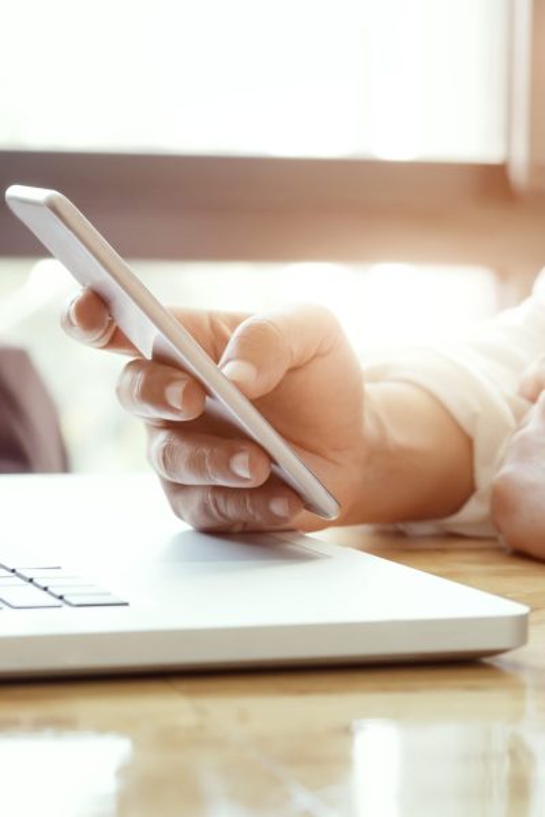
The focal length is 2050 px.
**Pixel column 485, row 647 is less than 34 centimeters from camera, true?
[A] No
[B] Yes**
[A]

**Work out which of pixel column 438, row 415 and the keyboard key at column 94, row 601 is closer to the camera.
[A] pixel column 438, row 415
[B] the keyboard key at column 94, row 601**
[B]

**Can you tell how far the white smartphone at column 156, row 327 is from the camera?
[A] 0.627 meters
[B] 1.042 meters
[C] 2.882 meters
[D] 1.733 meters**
[A]

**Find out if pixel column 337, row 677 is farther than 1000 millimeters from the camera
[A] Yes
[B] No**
[B]

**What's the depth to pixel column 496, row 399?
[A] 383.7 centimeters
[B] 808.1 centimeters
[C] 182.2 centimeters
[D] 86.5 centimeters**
[D]

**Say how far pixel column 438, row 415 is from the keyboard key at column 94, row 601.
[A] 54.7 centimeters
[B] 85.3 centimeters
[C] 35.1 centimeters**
[C]

